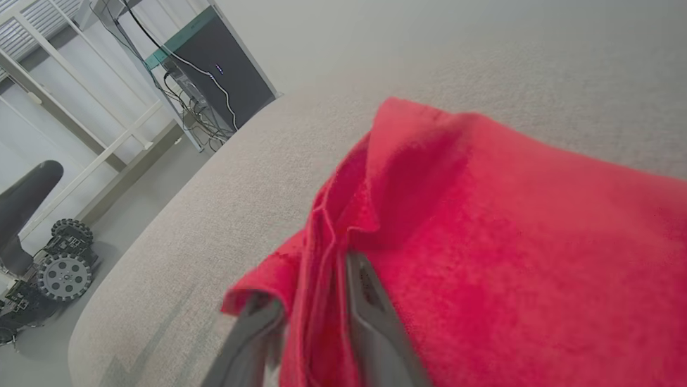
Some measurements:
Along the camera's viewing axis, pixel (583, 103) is 0.20 m out.
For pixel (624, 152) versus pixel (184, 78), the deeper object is pixel (184, 78).
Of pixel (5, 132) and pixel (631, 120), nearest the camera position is pixel (631, 120).
